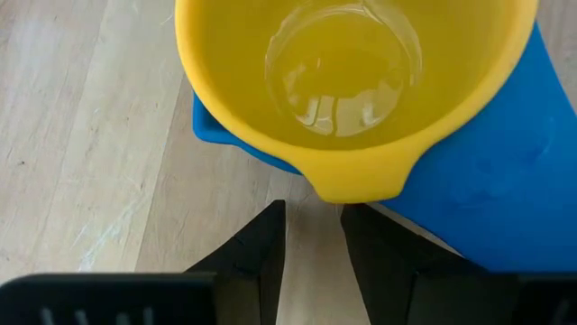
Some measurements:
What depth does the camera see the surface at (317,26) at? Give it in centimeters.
11 centimeters
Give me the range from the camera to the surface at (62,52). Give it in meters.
0.12 meters
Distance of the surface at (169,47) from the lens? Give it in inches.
4 inches
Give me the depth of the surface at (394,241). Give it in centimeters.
7 centimeters
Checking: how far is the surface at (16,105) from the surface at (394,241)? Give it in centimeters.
16 centimeters
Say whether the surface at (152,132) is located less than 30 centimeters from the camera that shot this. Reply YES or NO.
YES
